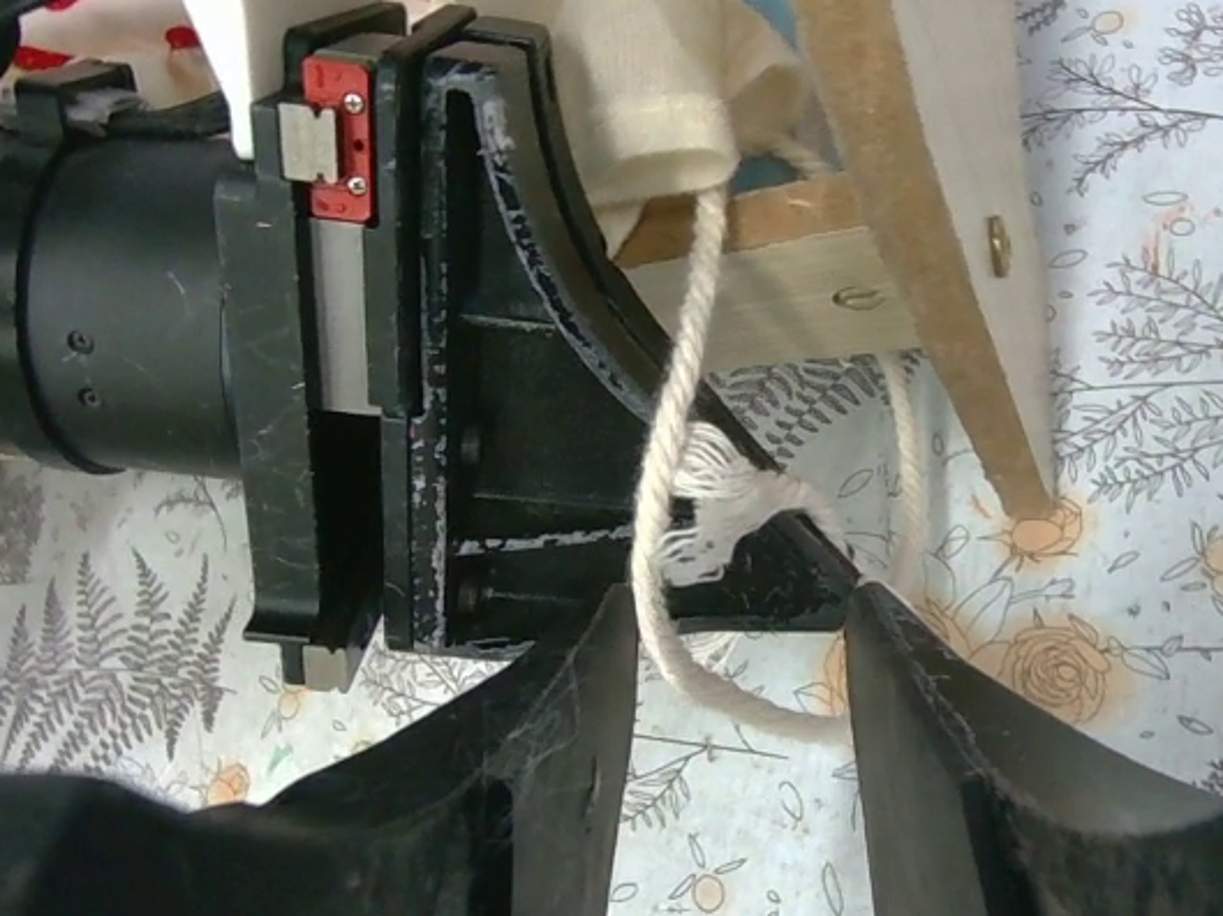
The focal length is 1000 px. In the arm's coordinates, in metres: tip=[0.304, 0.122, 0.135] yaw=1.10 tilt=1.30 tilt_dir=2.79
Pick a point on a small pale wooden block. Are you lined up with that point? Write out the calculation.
Small pale wooden block: pixel (812, 308)
Spot straight below the gripper: (935, 734)
Error right in the image ~ 0.003 m
Error up in the image ~ 0.070 m
Image right, in the arm's axes = (cos(yaw), sin(yaw)) = (cos(1.10), sin(1.10)) = (0.454, 0.891)
Image up, in the arm's axes = (-sin(yaw), cos(yaw)) = (-0.891, 0.454)
Move = error right * image right + error up * image up = 0.003 * (0.454, 0.891) + 0.070 * (-0.891, 0.454) = (-0.061, 0.034) m
Target = tip + move = (0.304, 0.122) + (-0.061, 0.034) = (0.243, 0.156) m
Distance to move = sqrt((-0.061)**2 + 0.034**2) = 0.070 m
Lined up (within 0.02 m)? 0.070 >= 0.02, so no
